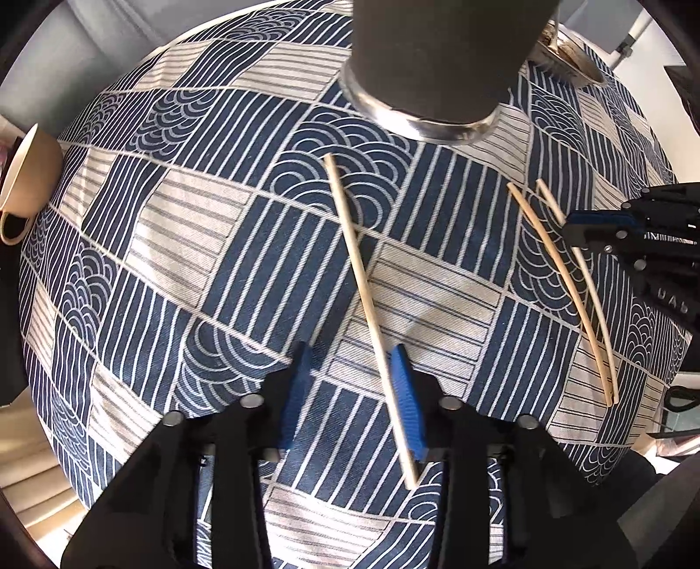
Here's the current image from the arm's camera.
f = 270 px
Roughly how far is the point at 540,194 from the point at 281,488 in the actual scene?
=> Approximately 254 millimeters
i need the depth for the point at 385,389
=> Approximately 132 millimeters
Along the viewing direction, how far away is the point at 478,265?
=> Approximately 140 millimeters
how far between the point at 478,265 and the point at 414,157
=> Approximately 75 millimeters
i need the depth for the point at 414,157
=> Approximately 148 millimeters
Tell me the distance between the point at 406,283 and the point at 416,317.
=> Approximately 18 millimeters
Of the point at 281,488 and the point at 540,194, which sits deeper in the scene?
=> The point at 540,194
